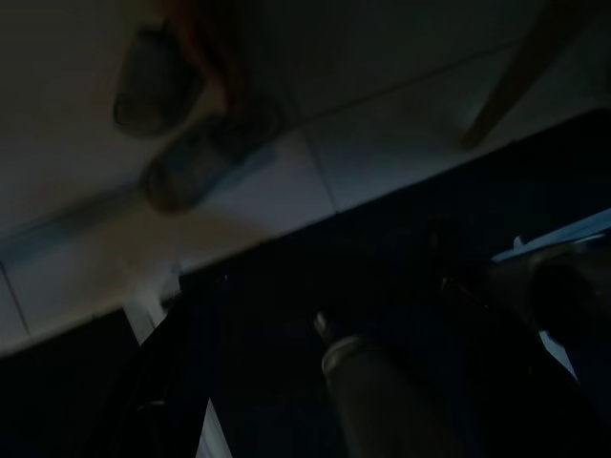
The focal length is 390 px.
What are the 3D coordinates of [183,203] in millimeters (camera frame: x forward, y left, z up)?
(614, 198, 39)

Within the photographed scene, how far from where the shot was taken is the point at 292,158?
0.663 metres

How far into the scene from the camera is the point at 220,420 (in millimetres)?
625

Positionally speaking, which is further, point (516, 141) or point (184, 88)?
point (516, 141)

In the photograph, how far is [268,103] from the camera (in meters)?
0.655

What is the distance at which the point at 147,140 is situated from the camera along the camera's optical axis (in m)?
0.627

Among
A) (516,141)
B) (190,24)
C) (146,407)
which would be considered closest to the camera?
(146,407)

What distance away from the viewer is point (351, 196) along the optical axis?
26.50 inches

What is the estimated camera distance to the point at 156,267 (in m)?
0.622

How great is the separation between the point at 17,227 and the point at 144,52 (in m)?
0.335

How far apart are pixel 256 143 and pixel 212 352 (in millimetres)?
575

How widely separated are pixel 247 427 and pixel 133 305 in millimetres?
270

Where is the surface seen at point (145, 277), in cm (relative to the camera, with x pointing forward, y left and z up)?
(62.0, 26.1, -7.7)

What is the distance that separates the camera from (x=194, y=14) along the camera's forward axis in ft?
1.879

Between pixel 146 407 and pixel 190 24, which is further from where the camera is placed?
pixel 190 24

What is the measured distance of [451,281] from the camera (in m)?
0.106

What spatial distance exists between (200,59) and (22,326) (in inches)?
19.27

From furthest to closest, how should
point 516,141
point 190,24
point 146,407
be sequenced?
point 516,141 → point 190,24 → point 146,407

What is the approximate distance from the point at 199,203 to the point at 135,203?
0.329 ft

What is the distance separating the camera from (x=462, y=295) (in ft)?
0.324

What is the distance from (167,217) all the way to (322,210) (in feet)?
0.831

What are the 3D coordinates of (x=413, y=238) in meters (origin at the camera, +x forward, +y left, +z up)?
(0.680, -0.182, -0.016)
